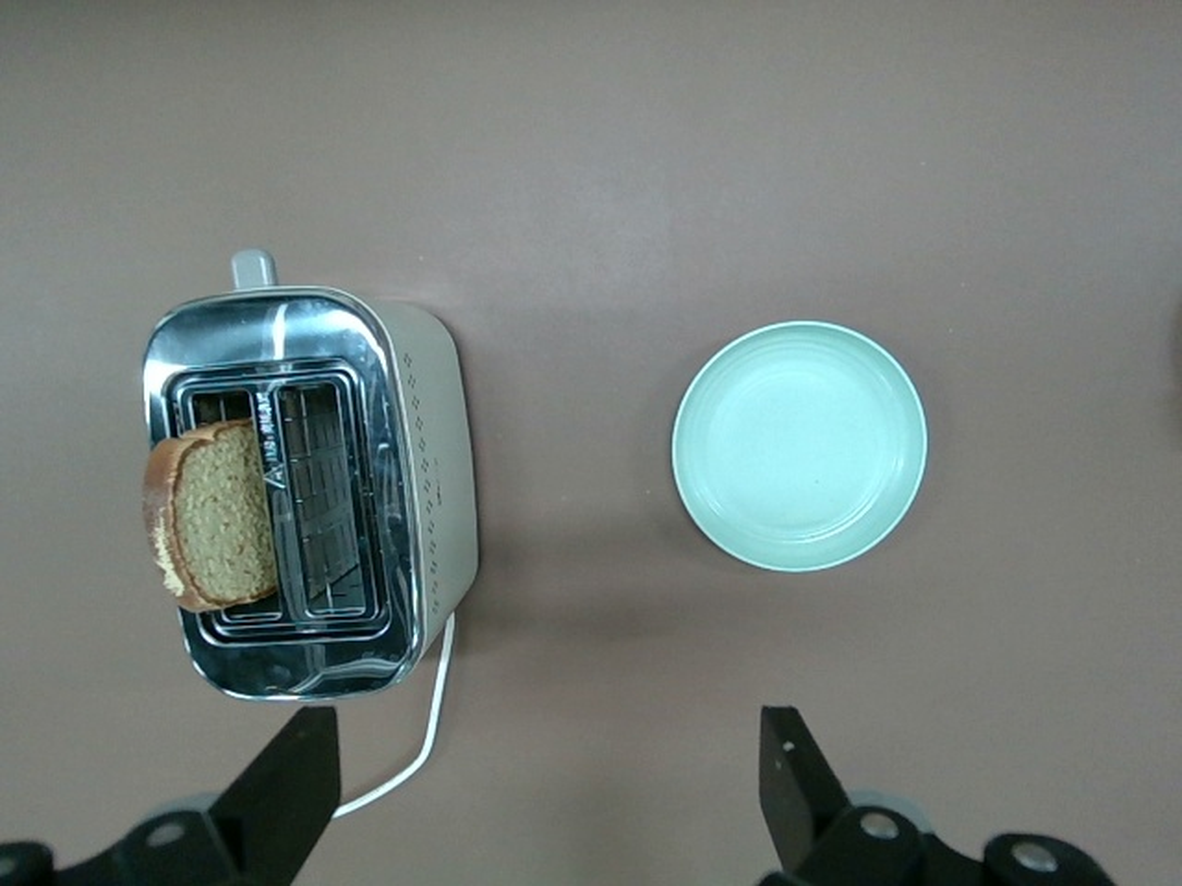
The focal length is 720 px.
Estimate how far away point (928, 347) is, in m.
0.57
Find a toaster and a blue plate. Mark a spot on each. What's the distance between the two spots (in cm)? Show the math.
Toaster: pixel (346, 386), depth ~ 41.0 cm
Blue plate: pixel (802, 429), depth ~ 57.8 cm
Difference across the image ~ 31.0 cm
Depth difference = 57.8 - 41.0 = 16.8 cm
Total distance = sqrt(difference across the image**2 + depth difference**2) = sqrt(31.0**2 + 16.8**2) = 35.3 cm
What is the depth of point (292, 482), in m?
0.42
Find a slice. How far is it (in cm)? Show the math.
Location: (207, 517)
Opposite edges: (193, 430), (221, 607)
Span in pixels = sqrt((221 - 193)**2 + (607 - 430)**2) = 179 px
Actual span ~ 10.1 cm
Distance = focal length * actual span / span in pixels = 720 * 10.1 / 179 = 40.6 cm
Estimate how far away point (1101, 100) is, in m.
0.54
